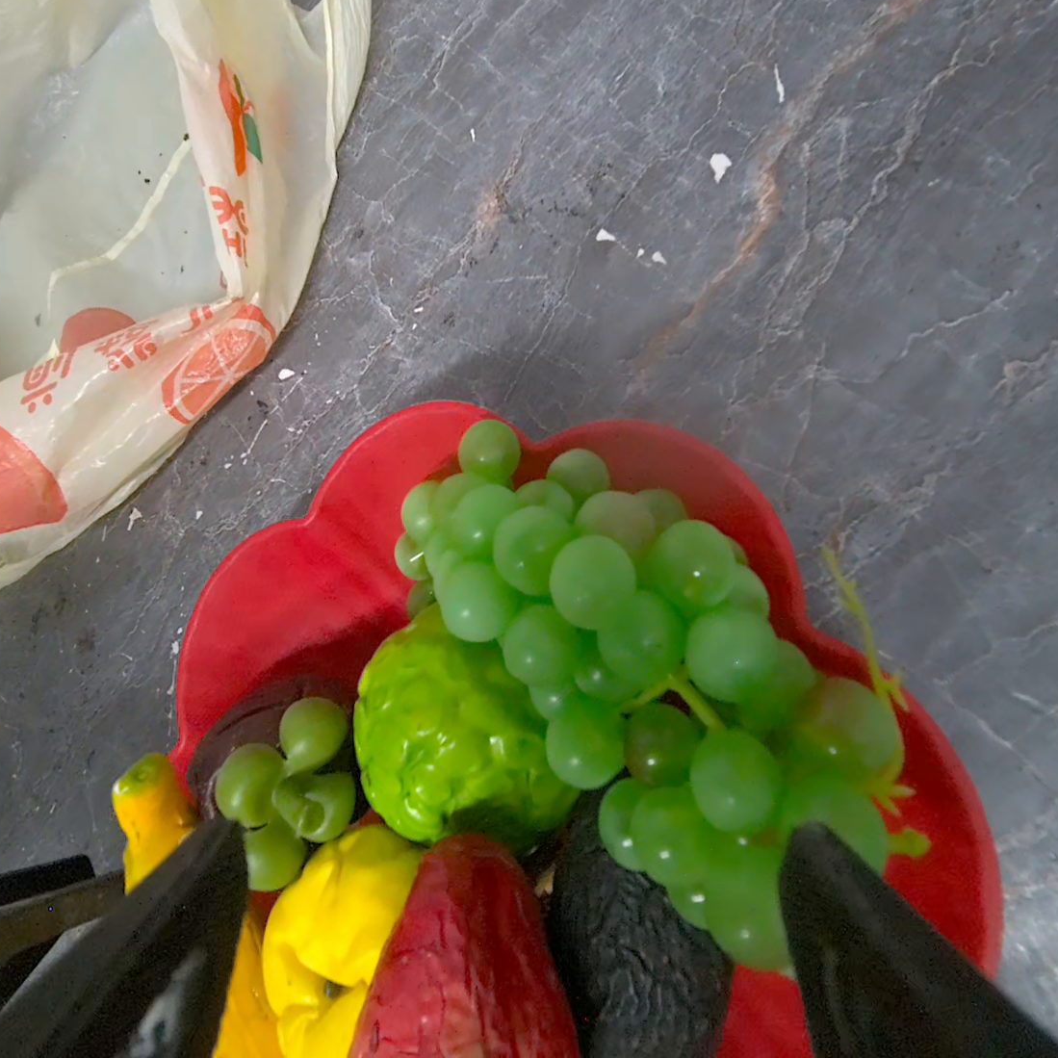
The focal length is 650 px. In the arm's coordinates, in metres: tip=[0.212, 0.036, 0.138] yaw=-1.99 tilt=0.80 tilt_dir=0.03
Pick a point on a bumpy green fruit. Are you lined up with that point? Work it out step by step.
Bumpy green fruit: pixel (451, 734)
Where the gripper would land if it went straight down: (612, 777)
Offset right in the image ≈ -0.042 m
Offset up in the image ≈ 0.006 m
Image right, in the arm's axes = (cos(yaw), sin(yaw)) = (cos(-1.99), sin(-1.99)) = (-0.407, -0.913)
Image up, in the arm's axes = (-sin(yaw), cos(yaw)) = (0.913, -0.407)
Move = offset right × image right + offset up × image up = -0.042 × (-0.407, -0.913) + 0.006 × (0.913, -0.407) = (0.023, 0.036) m
New position = tip + move = (0.212, 0.036) + (0.023, 0.036) = (0.235, 0.072) m
Length of the move = √(0.023² + 0.036²) = 0.043 m
Lined up (within 0.02 m)? 0.043 ≥ 0.02, so no
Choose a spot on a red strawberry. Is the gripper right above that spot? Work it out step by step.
Red strawberry: pixel (462, 953)
Where the gripper would land if it went straight down: (612, 777)
Offset right in the image ≈ -0.032 m
Offset up in the image ≈ -0.034 m
Image right, in the arm's axes = (cos(yaw), sin(yaw)) = (cos(-1.99), sin(-1.99)) = (-0.407, -0.913)
Image up, in the arm's axes = (-sin(yaw), cos(yaw)) = (0.913, -0.407)
Move = offset right × image right + offset up × image up = -0.032 × (-0.407, -0.913) + (-0.034) × (0.913, -0.407) = (-0.018, 0.043) m
New position = tip + move = (0.212, 0.036) + (-0.018, 0.043) = (0.194, 0.079) m
Length of the move = √((-0.018)² + 0.043²) = 0.047 m
Lined up (within 0.02 m)? 0.047 ≥ 0.02, so no
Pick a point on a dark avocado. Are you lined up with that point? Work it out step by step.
Dark avocado: pixel (631, 943)
Where the gripper would land if it went straight down: (612, 777)
Offset right in the image ≈ -0.002 m
Offset up in the image ≈ -0.038 m
Image right, in the arm's axes = (cos(yaw), sin(yaw)) = (cos(-1.99), sin(-1.99)) = (-0.407, -0.913)
Image up, in the arm's axes = (-sin(yaw), cos(yaw)) = (0.913, -0.407)
Move = offset right × image right + offset up × image up = -0.002 × (-0.407, -0.913) + (-0.038) × (0.913, -0.407) = (-0.034, 0.017) m
New position = tip + move = (0.212, 0.036) + (-0.034, 0.017) = (0.178, 0.053) m
Length of the move = √((-0.034)² + 0.017²) = 0.038 m
Lined up (within 0.02 m)? 0.038 ≥ 0.02, so no
